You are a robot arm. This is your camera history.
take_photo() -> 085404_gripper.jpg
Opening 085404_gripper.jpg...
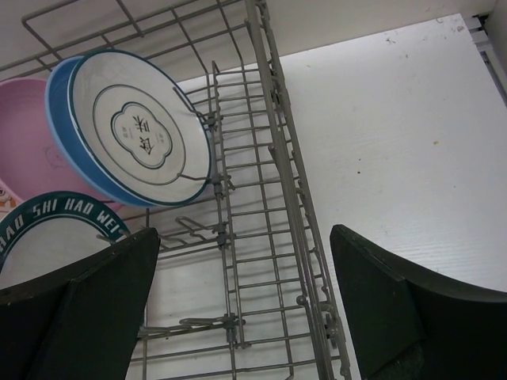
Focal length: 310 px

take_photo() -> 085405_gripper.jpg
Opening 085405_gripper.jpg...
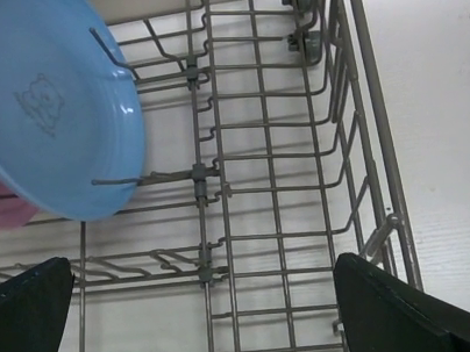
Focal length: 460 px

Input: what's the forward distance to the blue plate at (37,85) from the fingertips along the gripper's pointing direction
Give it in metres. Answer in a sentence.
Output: For the fingertips to be even with the blue plate at (37,85), the arm must advance 0.194 m.
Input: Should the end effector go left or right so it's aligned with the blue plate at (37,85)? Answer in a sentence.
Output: Relative to the gripper, the blue plate at (37,85) is on the left.
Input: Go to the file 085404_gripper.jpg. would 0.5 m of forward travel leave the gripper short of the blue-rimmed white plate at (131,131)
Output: Nope.
